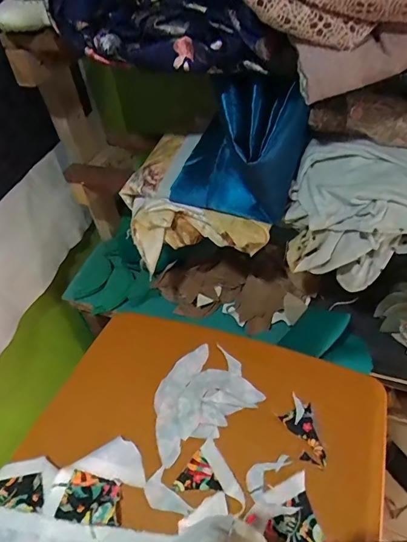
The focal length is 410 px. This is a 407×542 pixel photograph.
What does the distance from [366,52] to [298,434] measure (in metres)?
0.477

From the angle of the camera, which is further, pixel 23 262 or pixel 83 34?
pixel 23 262

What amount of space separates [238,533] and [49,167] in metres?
0.777

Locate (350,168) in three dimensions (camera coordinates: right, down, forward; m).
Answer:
(0.204, -0.143, 0.564)

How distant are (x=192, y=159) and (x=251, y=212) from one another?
136 millimetres

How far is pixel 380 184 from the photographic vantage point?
526 mm

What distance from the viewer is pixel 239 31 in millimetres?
467

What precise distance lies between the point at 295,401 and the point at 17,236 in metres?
0.615

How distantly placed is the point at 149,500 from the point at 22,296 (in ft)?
1.586

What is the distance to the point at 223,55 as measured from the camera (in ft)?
1.639

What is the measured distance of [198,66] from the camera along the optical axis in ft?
1.632

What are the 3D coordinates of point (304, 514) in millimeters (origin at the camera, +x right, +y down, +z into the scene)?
(122, 293, 489)

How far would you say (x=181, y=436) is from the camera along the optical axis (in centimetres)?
57.2

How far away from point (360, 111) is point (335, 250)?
18.9 centimetres

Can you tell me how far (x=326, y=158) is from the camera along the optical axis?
57.4 cm

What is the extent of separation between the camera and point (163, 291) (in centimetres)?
86.9

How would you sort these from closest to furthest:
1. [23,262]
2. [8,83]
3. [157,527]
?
[157,527]
[8,83]
[23,262]

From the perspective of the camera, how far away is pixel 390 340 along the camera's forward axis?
736 millimetres

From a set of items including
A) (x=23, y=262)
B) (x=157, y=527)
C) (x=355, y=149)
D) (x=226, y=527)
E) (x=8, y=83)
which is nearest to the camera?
(x=226, y=527)

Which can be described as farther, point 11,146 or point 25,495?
point 11,146

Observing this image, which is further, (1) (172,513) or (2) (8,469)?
(2) (8,469)

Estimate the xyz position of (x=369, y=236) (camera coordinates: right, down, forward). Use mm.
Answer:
(221, -46, 539)

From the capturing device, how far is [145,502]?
20.38 inches
